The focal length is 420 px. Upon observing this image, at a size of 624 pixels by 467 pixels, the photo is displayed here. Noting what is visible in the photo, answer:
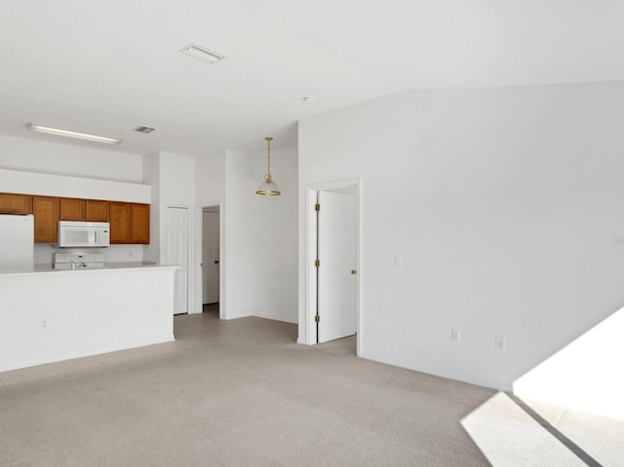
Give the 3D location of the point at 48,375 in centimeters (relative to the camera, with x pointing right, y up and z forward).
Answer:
(-268, -145, 424)

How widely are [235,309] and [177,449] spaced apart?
4.70 metres

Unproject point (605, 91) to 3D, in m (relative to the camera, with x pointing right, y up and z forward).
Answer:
(2.33, 1.13, 3.35)

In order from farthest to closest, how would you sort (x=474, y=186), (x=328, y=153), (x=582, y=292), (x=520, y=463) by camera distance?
(x=328, y=153) → (x=474, y=186) → (x=582, y=292) → (x=520, y=463)

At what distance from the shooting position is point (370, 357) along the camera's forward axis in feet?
15.6

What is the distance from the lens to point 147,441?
281 centimetres

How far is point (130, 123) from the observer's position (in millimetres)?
5717

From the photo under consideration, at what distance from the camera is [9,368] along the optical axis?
445 centimetres

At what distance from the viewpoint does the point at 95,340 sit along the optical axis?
5.09 m

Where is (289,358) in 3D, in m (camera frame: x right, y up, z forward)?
(-0.26, -1.45, 4.81)

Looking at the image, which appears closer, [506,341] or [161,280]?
[506,341]

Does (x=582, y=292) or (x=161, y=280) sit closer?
(x=582, y=292)

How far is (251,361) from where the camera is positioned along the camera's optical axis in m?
4.69

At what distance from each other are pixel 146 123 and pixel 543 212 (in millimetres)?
4903

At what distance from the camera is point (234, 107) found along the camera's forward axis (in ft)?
16.4

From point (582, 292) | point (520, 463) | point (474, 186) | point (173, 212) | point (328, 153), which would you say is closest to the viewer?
point (520, 463)

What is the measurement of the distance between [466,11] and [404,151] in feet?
6.30

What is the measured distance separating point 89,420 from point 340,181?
11.5 feet

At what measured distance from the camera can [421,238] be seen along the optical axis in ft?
14.3

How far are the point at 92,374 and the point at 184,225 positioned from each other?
3923mm

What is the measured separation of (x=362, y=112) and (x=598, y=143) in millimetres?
2395

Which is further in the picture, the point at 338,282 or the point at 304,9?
the point at 338,282

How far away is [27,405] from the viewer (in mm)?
3454
